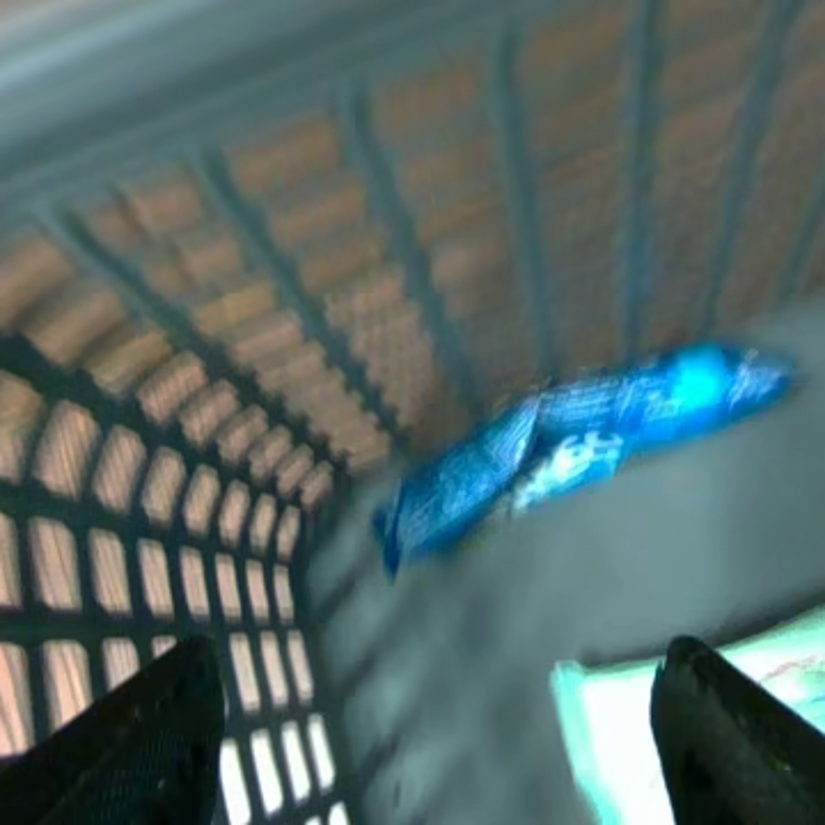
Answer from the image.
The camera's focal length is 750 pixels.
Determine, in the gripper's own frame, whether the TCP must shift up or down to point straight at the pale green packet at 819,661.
down
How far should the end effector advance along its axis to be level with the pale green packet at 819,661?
150 mm
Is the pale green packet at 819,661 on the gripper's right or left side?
right
